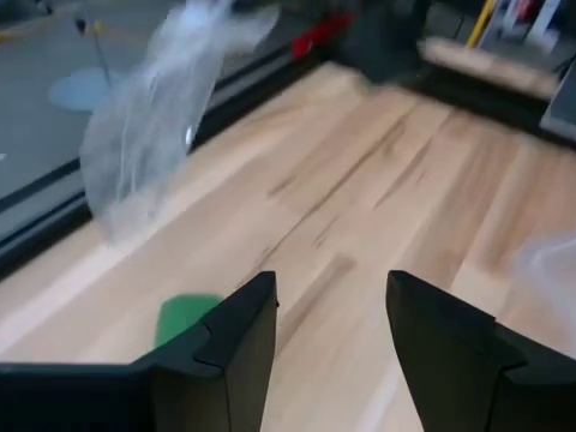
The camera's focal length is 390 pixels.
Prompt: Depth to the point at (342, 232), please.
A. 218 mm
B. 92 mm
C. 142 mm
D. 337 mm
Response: D. 337 mm

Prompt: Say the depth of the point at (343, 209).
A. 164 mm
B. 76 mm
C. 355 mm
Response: C. 355 mm

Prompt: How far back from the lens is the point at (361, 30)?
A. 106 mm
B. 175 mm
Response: B. 175 mm

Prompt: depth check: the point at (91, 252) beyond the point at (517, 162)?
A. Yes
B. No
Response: B. No

